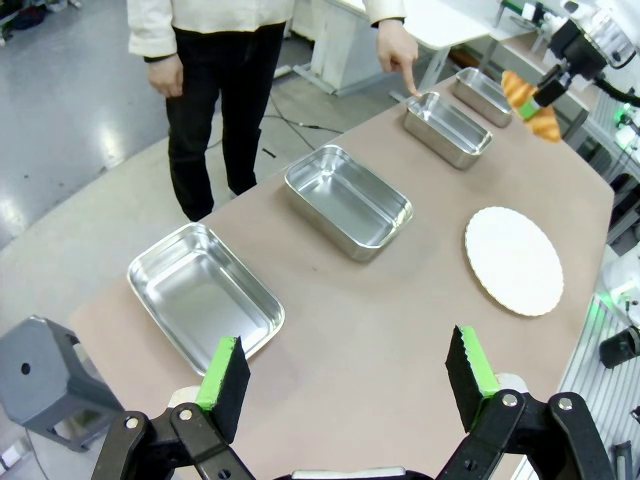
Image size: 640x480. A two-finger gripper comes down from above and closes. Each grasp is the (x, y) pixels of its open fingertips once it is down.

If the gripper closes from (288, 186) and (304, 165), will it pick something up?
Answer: No

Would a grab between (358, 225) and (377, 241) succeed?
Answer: No

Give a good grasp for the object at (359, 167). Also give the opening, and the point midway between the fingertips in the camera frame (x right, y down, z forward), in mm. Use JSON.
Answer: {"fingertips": [[379, 232], [397, 249]], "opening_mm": 38, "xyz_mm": [105, -7, 551]}

